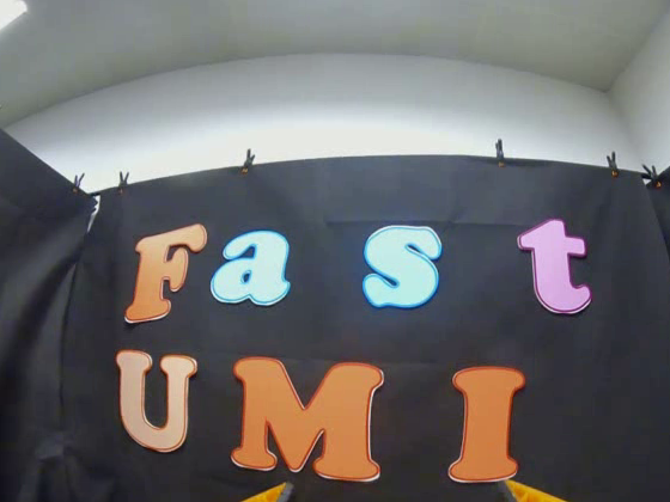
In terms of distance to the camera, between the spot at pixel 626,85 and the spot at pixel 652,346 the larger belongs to the spot at pixel 626,85.
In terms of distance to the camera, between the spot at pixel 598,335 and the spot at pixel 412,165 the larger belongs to the spot at pixel 412,165.
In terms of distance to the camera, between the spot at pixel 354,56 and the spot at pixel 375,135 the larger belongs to the spot at pixel 354,56.
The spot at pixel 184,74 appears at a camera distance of 8.8 ft.
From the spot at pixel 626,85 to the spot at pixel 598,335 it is 8.3 ft.
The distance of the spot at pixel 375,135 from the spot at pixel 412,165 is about 3.3 ft.
